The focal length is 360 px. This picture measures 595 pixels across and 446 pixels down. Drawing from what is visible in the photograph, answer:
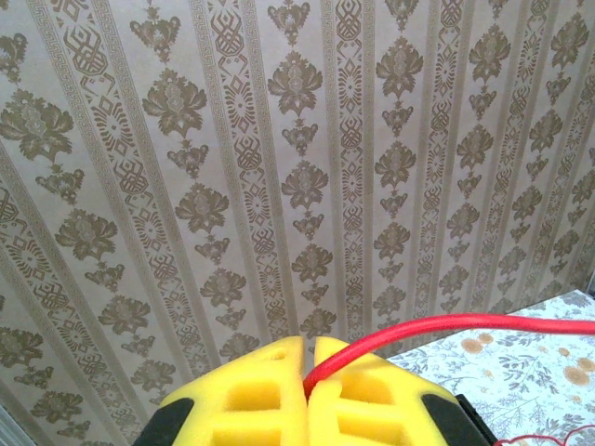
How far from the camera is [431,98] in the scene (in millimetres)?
501

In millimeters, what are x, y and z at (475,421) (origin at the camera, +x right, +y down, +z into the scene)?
(269, 305, 552)

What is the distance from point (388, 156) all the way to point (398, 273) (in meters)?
0.229

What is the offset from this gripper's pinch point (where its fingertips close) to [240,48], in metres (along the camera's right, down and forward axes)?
(-0.068, -0.227, 0.304)

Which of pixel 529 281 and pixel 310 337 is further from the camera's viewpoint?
pixel 529 281

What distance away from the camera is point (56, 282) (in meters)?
0.456

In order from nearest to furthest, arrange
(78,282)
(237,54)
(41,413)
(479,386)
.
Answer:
(237,54), (78,282), (41,413), (479,386)

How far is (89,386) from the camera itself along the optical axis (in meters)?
0.549

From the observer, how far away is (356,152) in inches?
19.89

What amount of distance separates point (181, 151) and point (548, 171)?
625mm

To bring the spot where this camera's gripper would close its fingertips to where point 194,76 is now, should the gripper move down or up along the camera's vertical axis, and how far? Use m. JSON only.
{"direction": "up", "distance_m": 0.196}

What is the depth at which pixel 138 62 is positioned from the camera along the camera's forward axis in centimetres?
37.3

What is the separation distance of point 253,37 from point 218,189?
18.3cm

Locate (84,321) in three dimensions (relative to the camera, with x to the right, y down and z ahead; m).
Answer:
(-0.298, 0.134, 0.494)

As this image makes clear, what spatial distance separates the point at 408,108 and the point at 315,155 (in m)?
0.146

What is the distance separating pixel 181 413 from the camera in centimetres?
6.1

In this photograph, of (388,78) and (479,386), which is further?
(479,386)

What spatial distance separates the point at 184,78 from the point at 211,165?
0.343 ft

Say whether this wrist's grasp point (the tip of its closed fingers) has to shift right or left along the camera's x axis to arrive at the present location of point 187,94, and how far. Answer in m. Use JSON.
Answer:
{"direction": "left", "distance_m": 0.128}

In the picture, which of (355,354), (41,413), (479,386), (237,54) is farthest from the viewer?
(479,386)

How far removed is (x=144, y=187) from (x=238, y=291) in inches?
8.31

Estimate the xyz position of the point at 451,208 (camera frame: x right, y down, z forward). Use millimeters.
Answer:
(256, -26, 614)

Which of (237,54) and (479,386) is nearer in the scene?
(237,54)

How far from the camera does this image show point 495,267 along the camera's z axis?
72.9cm

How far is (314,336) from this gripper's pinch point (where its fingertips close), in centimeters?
58.8

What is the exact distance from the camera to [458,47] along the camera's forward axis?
478 mm

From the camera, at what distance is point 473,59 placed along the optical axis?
49.3cm
